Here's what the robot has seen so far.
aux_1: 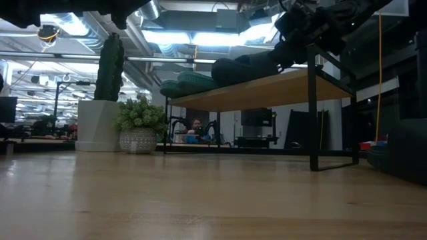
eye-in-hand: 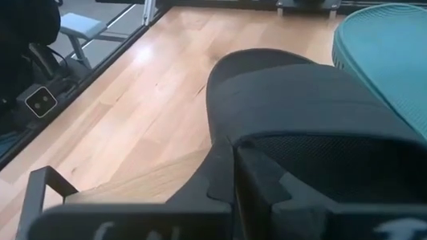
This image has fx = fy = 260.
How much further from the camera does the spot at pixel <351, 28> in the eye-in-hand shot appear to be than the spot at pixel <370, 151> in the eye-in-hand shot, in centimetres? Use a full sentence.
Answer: The extra depth of the spot at pixel <351, 28> in the eye-in-hand shot over the spot at pixel <370, 151> in the eye-in-hand shot is 5.7 centimetres.
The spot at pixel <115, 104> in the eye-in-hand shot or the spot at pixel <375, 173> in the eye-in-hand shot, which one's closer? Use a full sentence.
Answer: Of the spot at pixel <375, 173> in the eye-in-hand shot and the spot at pixel <115, 104> in the eye-in-hand shot, the lower depth value goes to the spot at pixel <375, 173> in the eye-in-hand shot.
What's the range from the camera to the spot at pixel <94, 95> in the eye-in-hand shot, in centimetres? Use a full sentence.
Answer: From where the picture was taken, the spot at pixel <94, 95> in the eye-in-hand shot is about 48.7 centimetres away.
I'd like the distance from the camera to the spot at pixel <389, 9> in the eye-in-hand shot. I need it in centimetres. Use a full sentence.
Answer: The depth at the spot at pixel <389, 9> in the eye-in-hand shot is 20.5 centimetres.
